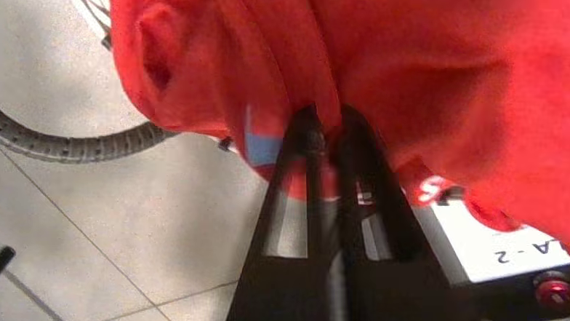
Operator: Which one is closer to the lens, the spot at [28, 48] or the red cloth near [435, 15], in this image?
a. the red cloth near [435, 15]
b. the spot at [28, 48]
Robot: a
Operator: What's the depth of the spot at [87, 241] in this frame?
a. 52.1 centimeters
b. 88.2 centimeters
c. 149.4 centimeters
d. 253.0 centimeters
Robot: b
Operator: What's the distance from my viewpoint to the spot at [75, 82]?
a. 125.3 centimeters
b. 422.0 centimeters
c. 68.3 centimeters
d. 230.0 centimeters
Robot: c
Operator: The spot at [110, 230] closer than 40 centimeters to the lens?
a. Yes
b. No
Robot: b
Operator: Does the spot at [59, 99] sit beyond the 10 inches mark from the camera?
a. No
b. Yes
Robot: b
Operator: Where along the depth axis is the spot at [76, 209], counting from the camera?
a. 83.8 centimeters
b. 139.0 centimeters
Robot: a
